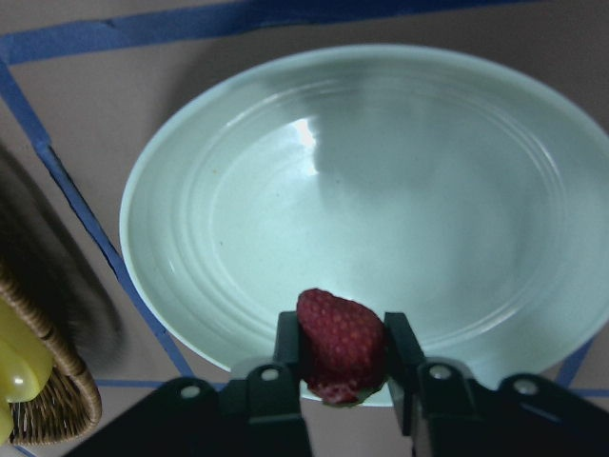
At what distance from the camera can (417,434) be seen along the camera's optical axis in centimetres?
10.6

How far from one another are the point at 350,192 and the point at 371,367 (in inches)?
2.75

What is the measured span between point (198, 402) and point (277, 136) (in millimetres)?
91

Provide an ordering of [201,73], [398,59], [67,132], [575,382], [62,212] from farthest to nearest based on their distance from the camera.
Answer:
[575,382]
[62,212]
[67,132]
[201,73]
[398,59]

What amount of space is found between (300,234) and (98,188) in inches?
3.49

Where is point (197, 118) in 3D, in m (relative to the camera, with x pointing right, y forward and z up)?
(-0.036, 0.139, 0.034)

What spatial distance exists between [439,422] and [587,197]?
0.109m

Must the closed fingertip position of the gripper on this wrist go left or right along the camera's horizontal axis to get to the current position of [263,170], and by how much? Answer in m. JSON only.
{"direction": "left", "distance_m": 0.030}

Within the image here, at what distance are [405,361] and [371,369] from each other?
0.013 m

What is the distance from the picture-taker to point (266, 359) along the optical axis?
0.117 meters

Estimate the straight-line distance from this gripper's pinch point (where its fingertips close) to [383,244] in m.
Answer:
0.048

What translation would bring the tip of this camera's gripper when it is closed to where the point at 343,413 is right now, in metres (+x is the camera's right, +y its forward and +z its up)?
(0.012, 0.161, -0.096)

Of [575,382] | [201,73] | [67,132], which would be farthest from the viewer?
[575,382]

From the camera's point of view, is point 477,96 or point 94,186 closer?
point 477,96

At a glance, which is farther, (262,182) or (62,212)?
(62,212)

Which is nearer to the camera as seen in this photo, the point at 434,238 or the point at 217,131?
the point at 217,131

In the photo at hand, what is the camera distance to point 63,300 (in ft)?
0.822

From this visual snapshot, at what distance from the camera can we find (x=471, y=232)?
0.593 feet

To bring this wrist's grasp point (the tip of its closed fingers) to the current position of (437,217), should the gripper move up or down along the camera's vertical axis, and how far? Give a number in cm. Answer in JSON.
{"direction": "up", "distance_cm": 4.3}

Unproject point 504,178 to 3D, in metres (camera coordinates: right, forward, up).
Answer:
(0.069, 0.160, 0.018)

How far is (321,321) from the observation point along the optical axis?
0.134m

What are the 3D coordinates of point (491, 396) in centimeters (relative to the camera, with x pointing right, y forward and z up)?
(4.3, 10.7, -4.1)

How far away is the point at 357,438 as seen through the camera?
0.351 meters

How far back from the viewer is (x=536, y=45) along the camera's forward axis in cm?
13.4

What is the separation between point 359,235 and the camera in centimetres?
18.8

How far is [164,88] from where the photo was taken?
155 mm

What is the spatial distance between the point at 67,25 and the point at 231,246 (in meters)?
0.102
